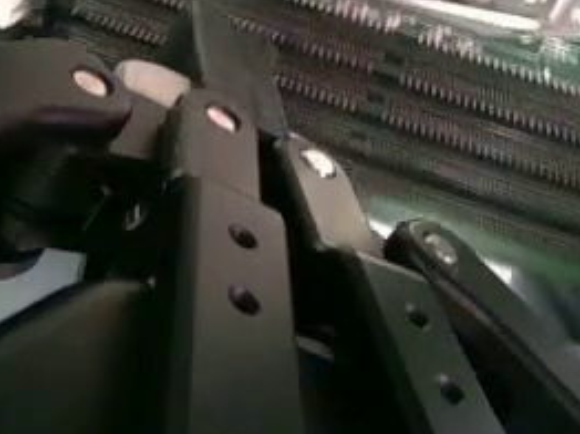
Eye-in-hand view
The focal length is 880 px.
distance from camera to pixel column 578, row 47?
Answer:
Roughly 0.172 m from the viewpoint.
Pixel column 554, row 412 further away than pixel column 114, row 333? (Y/N)
Answer:
Y
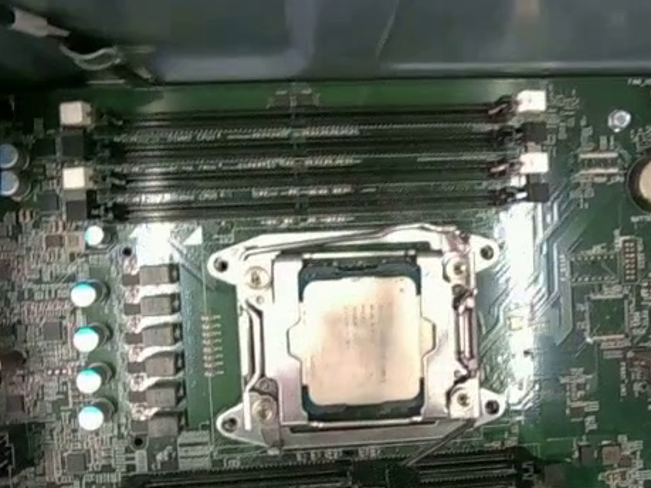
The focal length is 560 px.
distance from camera to the green motherboard @ column 592, row 294?
Answer:
Roughly 0.204 m from the viewpoint.
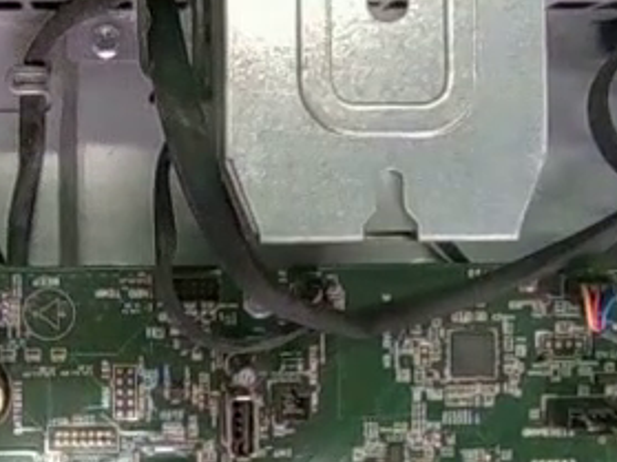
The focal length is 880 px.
distance from camera to pixel column 60, row 133?
Answer:
Roughly 0.219 m from the viewpoint.
